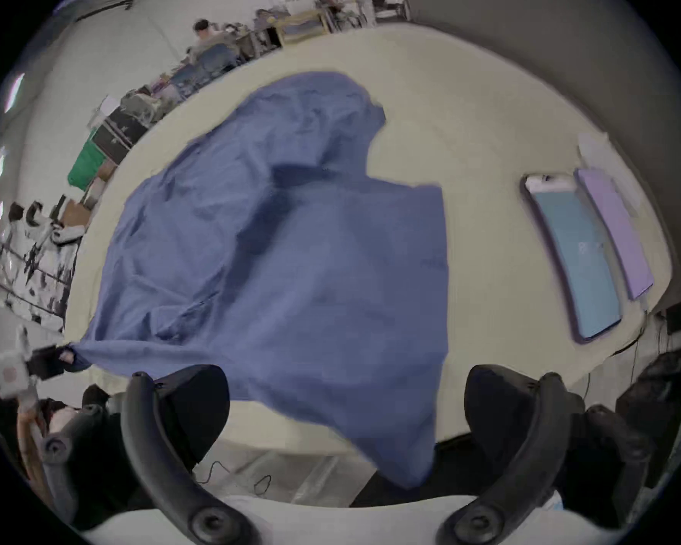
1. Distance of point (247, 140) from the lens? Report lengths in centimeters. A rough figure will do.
It's roughly 29 centimeters from the lens.
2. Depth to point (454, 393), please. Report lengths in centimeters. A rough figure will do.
13 centimeters from the camera.
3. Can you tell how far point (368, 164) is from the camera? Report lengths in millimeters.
It's roughly 200 millimeters from the lens.
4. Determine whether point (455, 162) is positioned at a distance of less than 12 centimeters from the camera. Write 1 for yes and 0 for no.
0
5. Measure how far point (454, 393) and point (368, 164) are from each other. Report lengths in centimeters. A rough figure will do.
Looks like 22 centimeters.
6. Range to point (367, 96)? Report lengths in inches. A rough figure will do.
Roughly 10 inches from the viewpoint.
